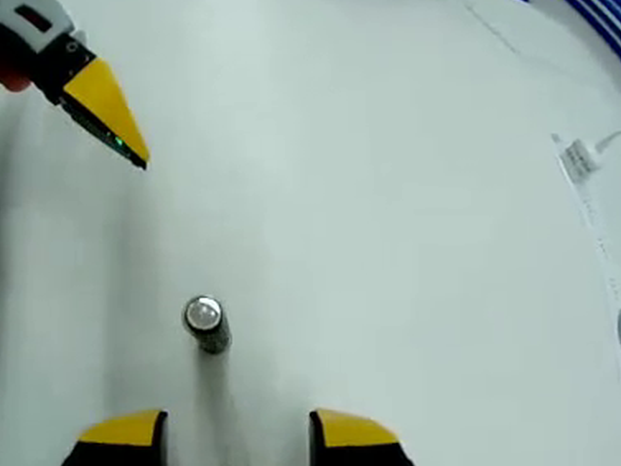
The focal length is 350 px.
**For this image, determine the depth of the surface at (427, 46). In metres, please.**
0.321 m

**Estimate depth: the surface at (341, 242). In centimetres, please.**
19.8 cm

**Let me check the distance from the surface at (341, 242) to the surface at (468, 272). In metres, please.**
0.088 m

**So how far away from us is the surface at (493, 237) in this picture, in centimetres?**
22.4 cm

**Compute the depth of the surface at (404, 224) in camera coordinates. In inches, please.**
8.3 in

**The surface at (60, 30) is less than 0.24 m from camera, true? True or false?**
true

